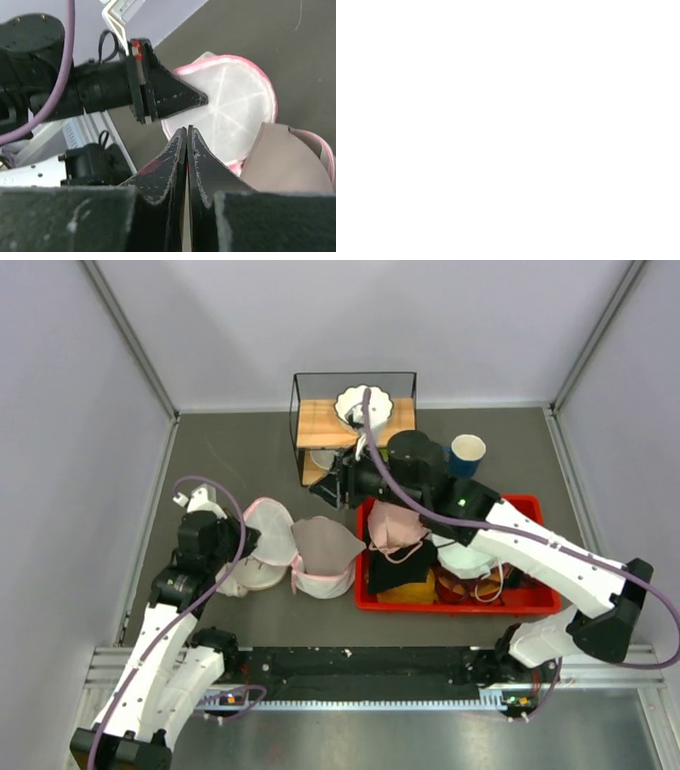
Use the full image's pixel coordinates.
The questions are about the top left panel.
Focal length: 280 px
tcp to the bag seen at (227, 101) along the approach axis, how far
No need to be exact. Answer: Roughly 16 cm.
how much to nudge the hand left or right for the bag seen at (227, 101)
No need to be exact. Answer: 5 cm to the right.
